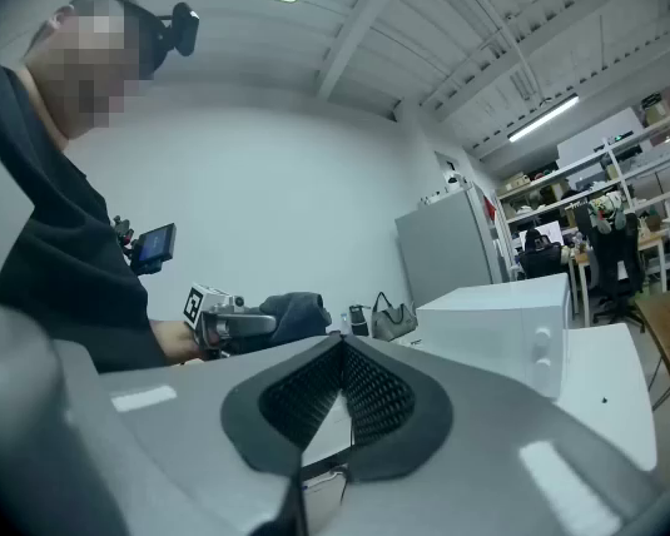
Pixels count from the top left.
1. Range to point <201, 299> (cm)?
27.0 centimeters
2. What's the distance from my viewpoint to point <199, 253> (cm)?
85.6 centimeters
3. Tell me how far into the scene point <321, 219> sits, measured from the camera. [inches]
45.1 inches
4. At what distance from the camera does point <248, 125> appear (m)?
1.027 meters
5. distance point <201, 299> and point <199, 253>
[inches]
30.0 inches
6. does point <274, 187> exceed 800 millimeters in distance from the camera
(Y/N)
Y
